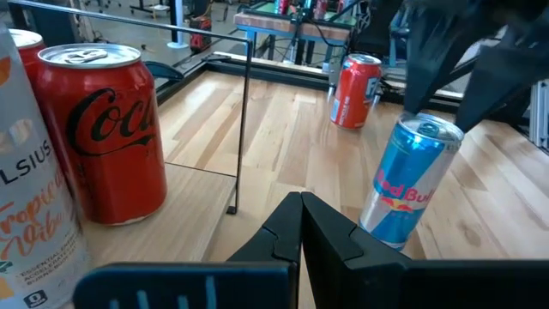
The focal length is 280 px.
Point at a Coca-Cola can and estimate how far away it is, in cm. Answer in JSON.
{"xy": [104, 129], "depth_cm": 16.6}
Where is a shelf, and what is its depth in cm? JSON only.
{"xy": [199, 185], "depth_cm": 26.7}
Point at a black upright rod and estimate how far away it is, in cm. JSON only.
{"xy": [243, 129], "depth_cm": 24.9}
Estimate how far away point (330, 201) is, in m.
0.341
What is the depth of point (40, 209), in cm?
12.8
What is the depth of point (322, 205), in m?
0.091
